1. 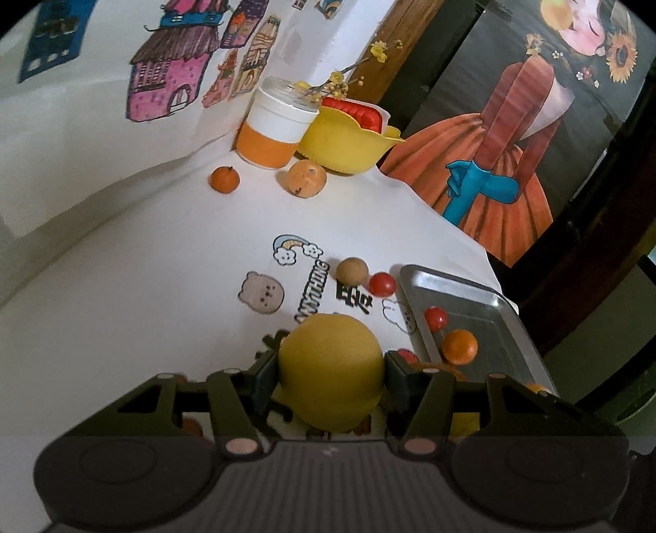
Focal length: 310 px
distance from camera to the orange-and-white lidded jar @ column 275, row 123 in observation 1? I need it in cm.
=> 31.4
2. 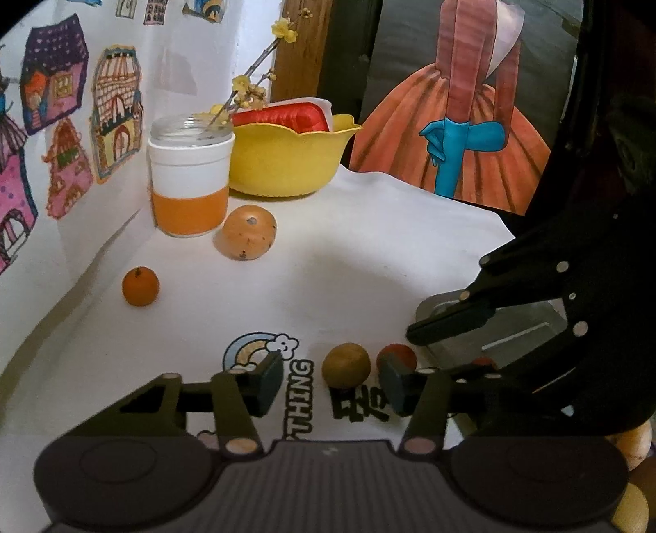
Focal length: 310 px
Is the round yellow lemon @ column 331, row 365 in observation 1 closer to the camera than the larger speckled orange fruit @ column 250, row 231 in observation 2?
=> Yes.
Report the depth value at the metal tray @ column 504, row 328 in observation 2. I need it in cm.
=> 23.0
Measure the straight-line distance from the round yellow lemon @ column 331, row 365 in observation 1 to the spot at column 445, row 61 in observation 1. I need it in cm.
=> 82.6
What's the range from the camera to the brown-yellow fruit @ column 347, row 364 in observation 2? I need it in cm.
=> 16.2
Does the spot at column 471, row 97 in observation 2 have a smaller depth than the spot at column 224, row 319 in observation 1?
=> No.
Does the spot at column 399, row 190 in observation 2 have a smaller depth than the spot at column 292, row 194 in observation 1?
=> No.
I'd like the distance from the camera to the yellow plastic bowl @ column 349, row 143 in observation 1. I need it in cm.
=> 39.4
